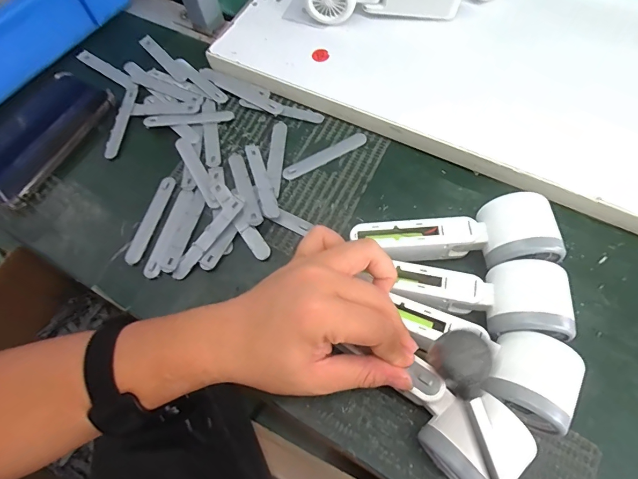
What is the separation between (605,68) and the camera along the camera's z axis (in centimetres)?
43.2

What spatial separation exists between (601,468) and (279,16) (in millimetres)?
528

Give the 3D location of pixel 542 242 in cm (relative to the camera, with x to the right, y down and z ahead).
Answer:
(17.4, 0.2, 30.5)

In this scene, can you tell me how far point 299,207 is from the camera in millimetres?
388

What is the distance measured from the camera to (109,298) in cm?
36.9

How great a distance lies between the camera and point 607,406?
303mm

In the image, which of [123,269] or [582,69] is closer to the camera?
[123,269]

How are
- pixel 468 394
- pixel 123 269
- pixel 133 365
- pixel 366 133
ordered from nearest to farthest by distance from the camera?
pixel 468 394 < pixel 133 365 < pixel 123 269 < pixel 366 133

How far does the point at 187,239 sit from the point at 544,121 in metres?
0.420

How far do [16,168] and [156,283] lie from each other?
13.40 inches

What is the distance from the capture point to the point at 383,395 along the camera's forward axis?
0.314 metres

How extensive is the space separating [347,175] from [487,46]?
9.09 inches

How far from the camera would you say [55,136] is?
0.541 meters

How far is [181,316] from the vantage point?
286 millimetres

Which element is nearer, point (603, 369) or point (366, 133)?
point (603, 369)

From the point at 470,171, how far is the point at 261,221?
21.4 cm

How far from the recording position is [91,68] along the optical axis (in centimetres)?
50.3

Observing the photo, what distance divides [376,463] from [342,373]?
0.292ft

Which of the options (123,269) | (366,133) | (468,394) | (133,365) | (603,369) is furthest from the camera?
(366,133)

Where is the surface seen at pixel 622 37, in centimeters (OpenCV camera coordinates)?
(32.9, -21.8, 42.6)

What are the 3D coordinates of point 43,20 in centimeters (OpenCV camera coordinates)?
(-31.5, -25.0, 45.0)

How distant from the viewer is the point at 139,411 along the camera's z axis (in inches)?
10.97

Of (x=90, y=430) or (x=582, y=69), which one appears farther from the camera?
(x=582, y=69)
